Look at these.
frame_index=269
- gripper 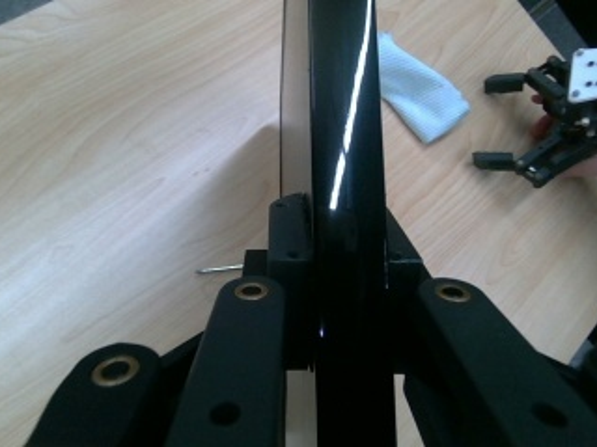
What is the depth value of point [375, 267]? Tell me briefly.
In camera coordinates, point [375, 267] has a depth of 77 mm.
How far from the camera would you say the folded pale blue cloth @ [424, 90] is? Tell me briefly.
The camera is separated from the folded pale blue cloth @ [424, 90] by 415 mm.
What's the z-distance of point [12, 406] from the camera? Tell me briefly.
The distance from the camera to point [12, 406] is 289 mm.
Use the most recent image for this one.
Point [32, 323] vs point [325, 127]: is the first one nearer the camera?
no
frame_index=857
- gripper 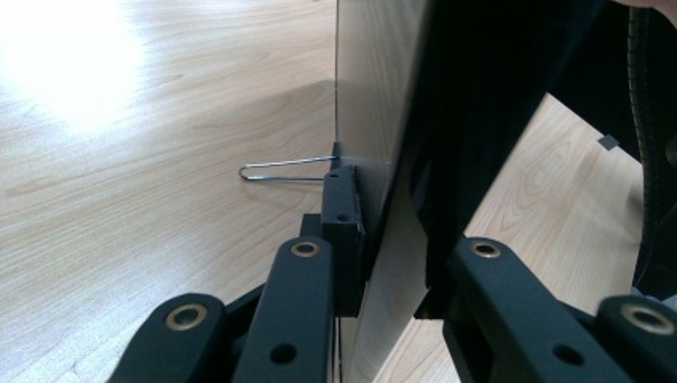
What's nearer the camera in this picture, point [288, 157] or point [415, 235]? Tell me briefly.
Weighing point [288, 157] against point [415, 235] for camera distance, the nearer is point [415, 235].
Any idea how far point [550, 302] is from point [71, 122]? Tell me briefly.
The direct distance between point [550, 302] and point [71, 122] works out to 287 mm.
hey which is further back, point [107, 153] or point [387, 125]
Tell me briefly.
Checking point [107, 153] against point [387, 125], the farther from the camera turns out to be point [107, 153].
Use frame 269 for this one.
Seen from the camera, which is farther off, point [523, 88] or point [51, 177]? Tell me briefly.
Checking point [523, 88] against point [51, 177], the farther from the camera turns out to be point [523, 88].
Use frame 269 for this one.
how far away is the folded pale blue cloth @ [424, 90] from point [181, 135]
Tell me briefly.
A string stretched from point [181, 135] to the folded pale blue cloth @ [424, 90] would measure 245 mm.
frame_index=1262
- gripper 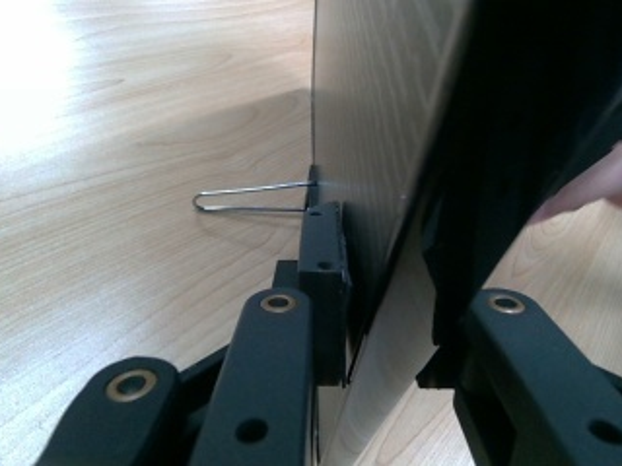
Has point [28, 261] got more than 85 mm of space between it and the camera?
yes
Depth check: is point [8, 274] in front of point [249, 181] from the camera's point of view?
yes
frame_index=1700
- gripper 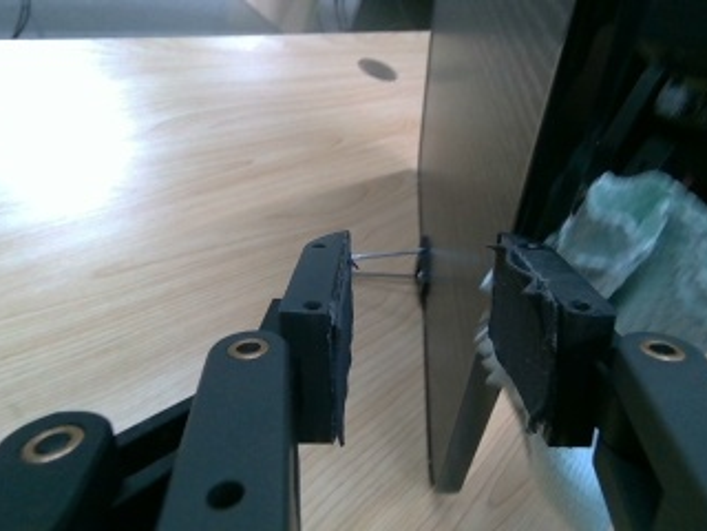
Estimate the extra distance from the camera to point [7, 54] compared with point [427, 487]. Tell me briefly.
The camera's distance to point [7, 54] is greater than its distance to point [427, 487] by 128 mm.
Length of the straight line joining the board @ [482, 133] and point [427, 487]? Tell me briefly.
Measured in 3D, the distance from the board @ [482, 133] to point [427, 487] is 176 mm.
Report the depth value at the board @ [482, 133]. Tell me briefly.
The estimated depth of the board @ [482, 133] from the camera is 180 mm.
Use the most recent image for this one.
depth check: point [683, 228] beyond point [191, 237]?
no
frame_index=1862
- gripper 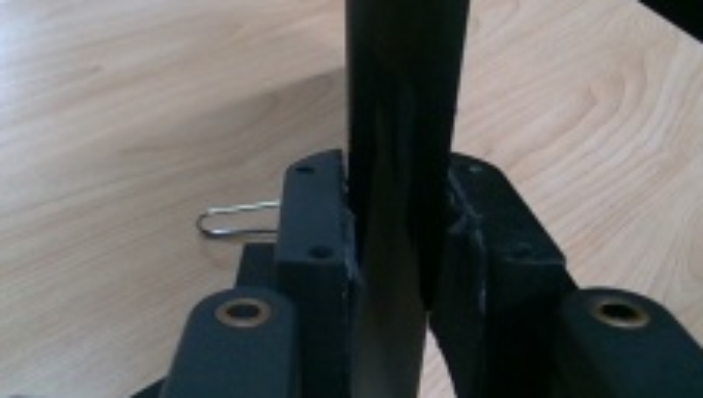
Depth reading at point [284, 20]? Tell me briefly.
The camera is separated from point [284, 20] by 427 mm.
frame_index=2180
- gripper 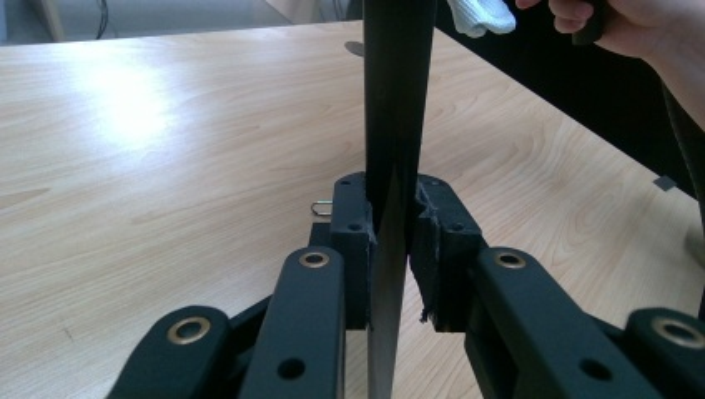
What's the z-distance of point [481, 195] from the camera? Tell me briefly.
Relative to the camera, point [481, 195] sits at a depth of 386 mm.
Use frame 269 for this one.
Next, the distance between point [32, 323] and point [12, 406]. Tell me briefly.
The straight-line distance between point [32, 323] and point [12, 406] is 61 mm.
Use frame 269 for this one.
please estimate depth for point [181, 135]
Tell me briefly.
The distance from the camera to point [181, 135] is 364 mm.
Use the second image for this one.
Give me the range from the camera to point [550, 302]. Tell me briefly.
The range from the camera to point [550, 302] is 60 mm.
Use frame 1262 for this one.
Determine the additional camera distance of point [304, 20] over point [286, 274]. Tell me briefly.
Relative to point [286, 274], point [304, 20] is further back by 339 mm.
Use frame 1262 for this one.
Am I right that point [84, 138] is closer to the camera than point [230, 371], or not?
no
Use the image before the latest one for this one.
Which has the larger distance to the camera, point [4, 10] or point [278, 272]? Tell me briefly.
Of point [4, 10] and point [278, 272], the camera is farther from point [4, 10].
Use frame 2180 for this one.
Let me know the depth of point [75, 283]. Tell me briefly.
The estimated depth of point [75, 283] from the camera is 215 mm.
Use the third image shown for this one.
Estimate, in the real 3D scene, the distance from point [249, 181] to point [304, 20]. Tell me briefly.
Measured point to point, point [249, 181] and point [304, 20] are 243 mm apart.
